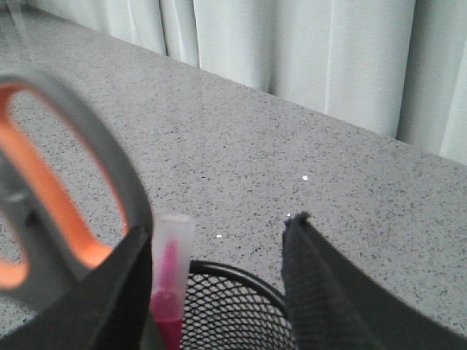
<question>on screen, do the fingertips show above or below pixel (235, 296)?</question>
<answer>above</answer>
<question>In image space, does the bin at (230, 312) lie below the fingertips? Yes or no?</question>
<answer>yes</answer>
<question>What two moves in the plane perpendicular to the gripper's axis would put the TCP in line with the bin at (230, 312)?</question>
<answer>right 0.4 cm, down 4.9 cm</answer>
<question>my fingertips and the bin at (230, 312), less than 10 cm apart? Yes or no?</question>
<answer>yes</answer>
